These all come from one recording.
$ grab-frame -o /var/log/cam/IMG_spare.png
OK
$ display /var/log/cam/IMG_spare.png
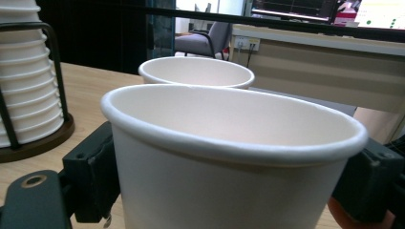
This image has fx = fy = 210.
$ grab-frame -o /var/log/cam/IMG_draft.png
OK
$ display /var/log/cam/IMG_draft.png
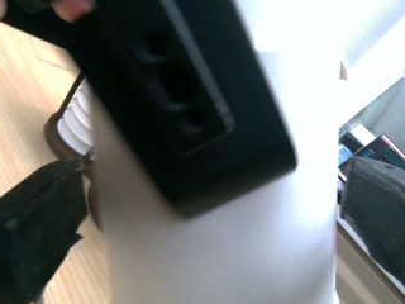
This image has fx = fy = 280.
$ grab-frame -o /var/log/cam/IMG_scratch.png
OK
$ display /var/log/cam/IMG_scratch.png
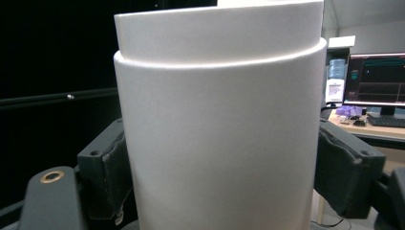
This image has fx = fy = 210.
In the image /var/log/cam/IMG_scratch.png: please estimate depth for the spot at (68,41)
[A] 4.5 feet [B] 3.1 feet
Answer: B
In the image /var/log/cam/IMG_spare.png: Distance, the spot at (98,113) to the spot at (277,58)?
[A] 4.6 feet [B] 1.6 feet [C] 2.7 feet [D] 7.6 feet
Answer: A
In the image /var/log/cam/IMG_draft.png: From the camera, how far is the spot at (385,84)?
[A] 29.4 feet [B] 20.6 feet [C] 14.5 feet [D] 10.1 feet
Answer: C
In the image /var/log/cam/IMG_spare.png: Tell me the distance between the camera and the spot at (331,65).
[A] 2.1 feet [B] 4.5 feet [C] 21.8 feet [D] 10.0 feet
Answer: B
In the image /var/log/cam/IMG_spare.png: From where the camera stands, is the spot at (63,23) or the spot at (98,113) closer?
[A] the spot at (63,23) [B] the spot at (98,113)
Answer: B
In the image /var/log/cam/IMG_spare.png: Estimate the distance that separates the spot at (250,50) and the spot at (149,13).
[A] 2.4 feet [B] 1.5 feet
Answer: A
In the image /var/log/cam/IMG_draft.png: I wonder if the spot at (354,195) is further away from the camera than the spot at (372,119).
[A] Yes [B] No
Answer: B
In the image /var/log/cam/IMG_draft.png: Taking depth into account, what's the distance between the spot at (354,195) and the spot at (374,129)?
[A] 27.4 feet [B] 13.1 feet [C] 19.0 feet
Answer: C
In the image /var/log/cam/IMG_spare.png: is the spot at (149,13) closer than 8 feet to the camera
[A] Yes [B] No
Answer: A
